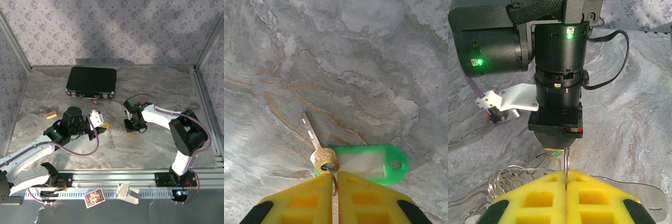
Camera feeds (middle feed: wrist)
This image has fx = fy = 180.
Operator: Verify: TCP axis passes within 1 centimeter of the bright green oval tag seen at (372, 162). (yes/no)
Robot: No.
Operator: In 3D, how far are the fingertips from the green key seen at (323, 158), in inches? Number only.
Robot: 0.5
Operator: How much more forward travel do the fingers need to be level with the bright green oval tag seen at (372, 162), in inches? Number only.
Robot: 0.2
